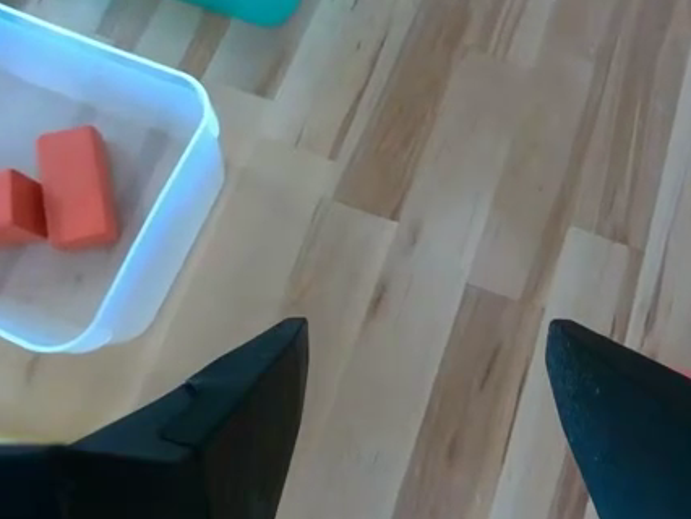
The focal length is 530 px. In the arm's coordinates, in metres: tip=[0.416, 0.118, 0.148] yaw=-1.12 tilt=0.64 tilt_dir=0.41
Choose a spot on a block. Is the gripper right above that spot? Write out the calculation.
Block: at (70, 150)
Spot straight below the gripper: (403, 384)
Error right in the picture ≈ -0.167 m
Error up in the picture ≈ 0.113 m
Picture right, in the arm's axes = (cos(yaw), sin(yaw)) = (cos(-1.12), sin(-1.12)) = (0.436, -0.900)
Picture up, in the arm's axes = (-sin(yaw), cos(yaw)) = (0.900, 0.436)
Move = error right × picture right + error up × picture up = -0.167 × (0.436, -0.900) + 0.113 × (0.900, 0.436) = (0.029, 0.200) m
Target = tip + move = (0.416, 0.118) + (0.029, 0.200) = (0.445, 0.318) m
Distance to move = √(0.029² + 0.200²) = 0.202 m
Lined up (within 0.02 m)? 0.202 ≥ 0.02, so no
